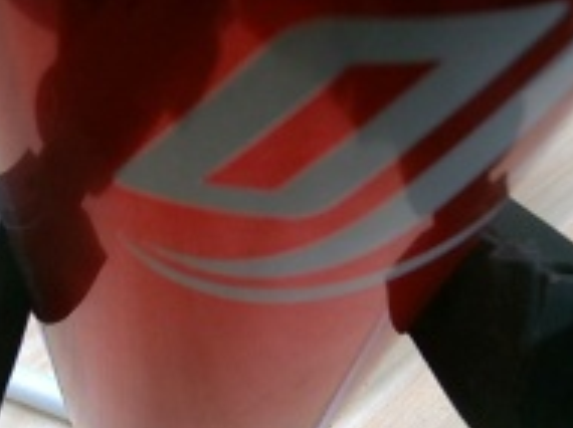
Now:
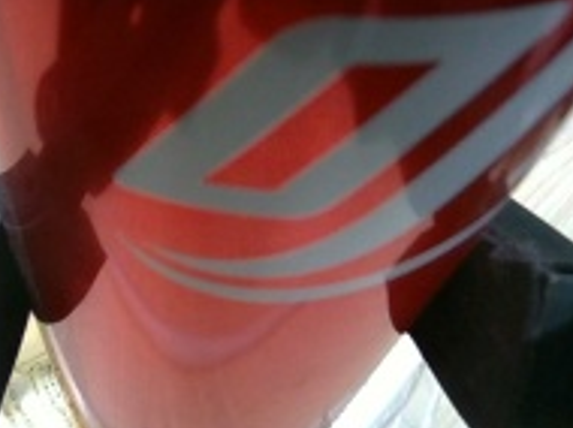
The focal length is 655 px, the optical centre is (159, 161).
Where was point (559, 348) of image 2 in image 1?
on the gripper
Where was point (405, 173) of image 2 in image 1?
on the gripper
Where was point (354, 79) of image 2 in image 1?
on the gripper
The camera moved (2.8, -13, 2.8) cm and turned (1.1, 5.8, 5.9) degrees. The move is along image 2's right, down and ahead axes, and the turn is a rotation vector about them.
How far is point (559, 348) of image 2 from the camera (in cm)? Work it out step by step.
Same point in image 1: it moves with the camera, so can't triangulate
Depth ~ 7.0 cm
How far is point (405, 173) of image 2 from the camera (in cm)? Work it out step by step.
Same point in image 1: it moves with the camera, so can't triangulate
Depth ~ 5.1 cm
